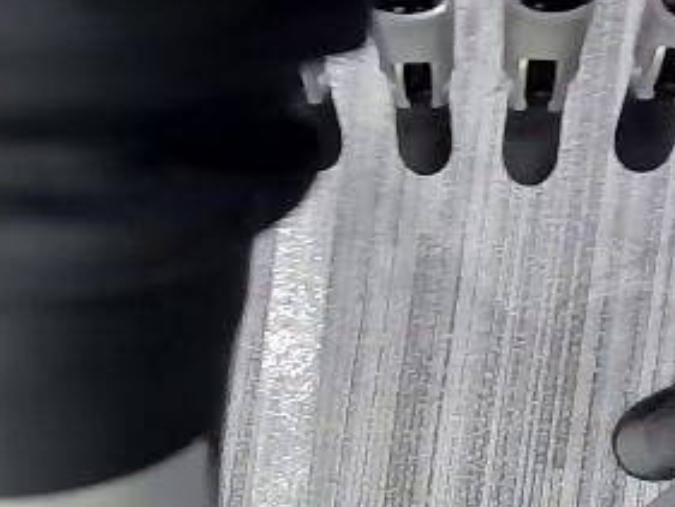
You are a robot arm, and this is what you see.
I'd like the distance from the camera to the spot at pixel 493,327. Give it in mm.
579 mm

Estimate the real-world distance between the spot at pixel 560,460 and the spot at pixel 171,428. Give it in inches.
21.2 in

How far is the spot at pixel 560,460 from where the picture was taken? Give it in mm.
551 mm

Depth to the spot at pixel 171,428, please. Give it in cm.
7.0 cm

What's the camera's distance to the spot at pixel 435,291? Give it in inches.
23.6 in

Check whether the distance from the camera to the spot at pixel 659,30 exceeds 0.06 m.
yes

